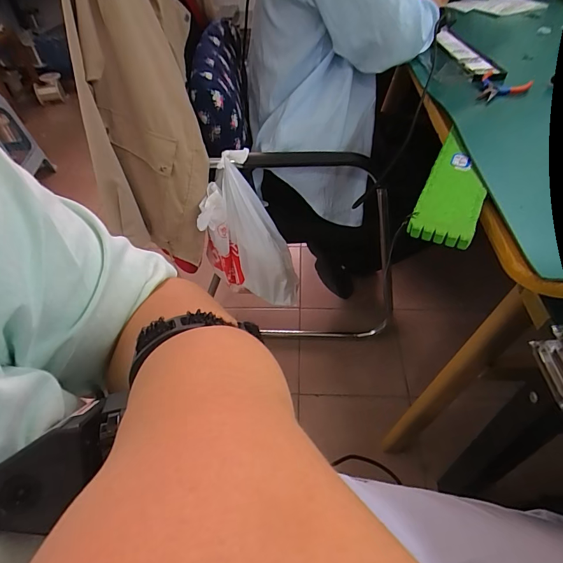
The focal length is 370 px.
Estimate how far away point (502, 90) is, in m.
0.556
